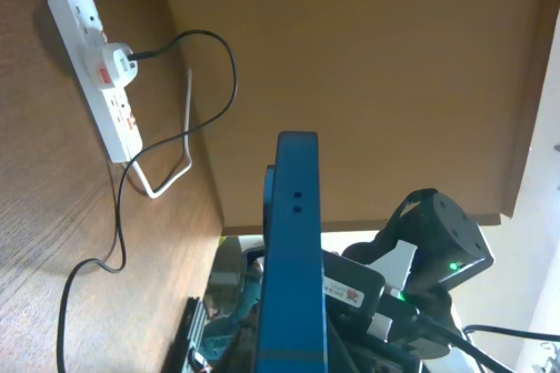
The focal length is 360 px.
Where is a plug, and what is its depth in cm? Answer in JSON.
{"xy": [112, 71], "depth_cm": 41.8}
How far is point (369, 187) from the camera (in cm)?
96.3
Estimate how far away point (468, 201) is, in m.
0.969
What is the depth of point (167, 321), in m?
0.619
